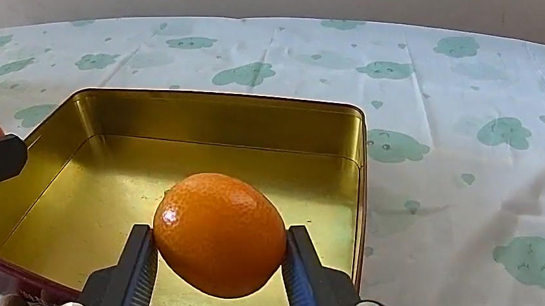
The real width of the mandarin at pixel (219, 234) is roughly 3.8 centimeters.
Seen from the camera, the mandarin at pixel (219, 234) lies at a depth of 10.3 centimeters.
